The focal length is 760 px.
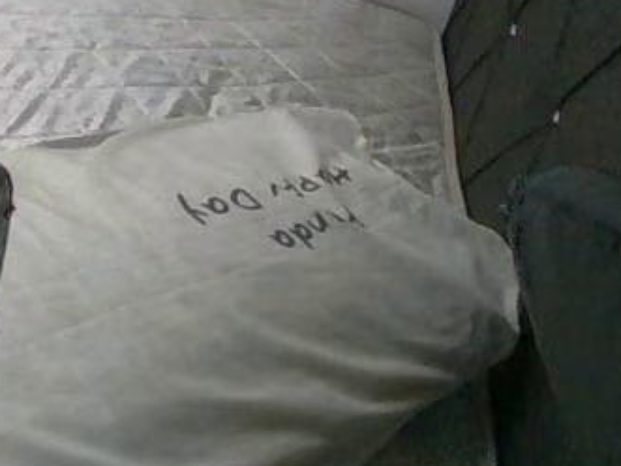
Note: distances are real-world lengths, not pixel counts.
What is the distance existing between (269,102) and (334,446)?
59.2 cm

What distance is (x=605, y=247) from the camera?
8.5 centimetres

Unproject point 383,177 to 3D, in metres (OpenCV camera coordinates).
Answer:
(0.054, -0.043, 0.601)

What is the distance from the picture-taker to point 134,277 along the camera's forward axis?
1.363 feet

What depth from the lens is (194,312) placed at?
419mm

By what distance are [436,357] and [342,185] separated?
134 millimetres

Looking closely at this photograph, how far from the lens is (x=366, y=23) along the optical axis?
4.204 feet

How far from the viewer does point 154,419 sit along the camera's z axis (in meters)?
0.374

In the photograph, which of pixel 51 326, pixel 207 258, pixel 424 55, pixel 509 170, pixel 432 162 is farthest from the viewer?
pixel 424 55

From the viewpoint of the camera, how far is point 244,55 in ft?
3.438

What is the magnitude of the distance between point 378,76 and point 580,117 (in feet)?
1.623

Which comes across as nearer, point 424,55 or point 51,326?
point 51,326

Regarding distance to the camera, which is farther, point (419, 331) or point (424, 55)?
point (424, 55)

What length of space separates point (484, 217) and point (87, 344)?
53.6 centimetres

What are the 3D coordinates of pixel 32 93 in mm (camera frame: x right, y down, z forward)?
(-308, -153, 805)

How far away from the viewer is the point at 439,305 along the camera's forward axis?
547 millimetres

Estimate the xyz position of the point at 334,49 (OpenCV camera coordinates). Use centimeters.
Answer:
(3.5, -27.8, 115.9)

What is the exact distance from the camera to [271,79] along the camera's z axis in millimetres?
1017

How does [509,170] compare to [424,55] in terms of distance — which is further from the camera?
[424,55]

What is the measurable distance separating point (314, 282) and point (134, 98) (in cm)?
47.5

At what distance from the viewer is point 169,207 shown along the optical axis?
46.8cm

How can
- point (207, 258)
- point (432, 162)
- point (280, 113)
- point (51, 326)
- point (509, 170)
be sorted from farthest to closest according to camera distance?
point (432, 162) → point (509, 170) → point (280, 113) → point (207, 258) → point (51, 326)

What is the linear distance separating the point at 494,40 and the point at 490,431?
0.557 m
